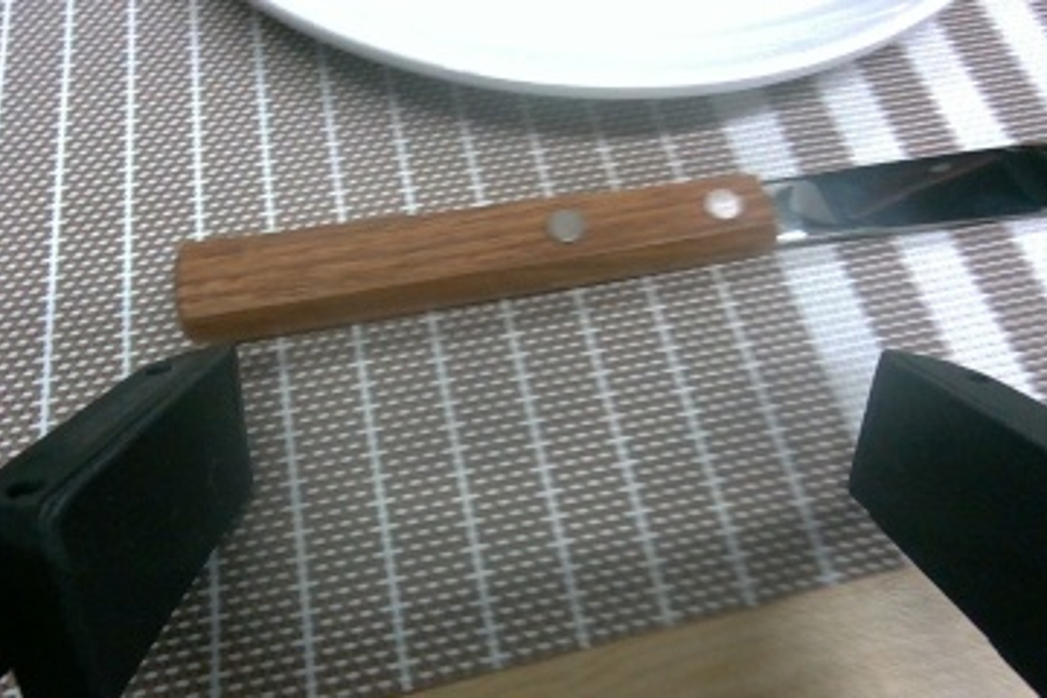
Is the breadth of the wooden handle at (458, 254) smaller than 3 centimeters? Yep.
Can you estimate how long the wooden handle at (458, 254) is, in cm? 10 centimeters.
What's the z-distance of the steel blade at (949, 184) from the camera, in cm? 12 centimeters.
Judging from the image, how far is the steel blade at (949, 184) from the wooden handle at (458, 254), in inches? 4 inches.
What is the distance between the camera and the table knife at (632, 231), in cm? 10 centimeters.
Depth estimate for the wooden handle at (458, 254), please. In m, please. 0.10 meters.
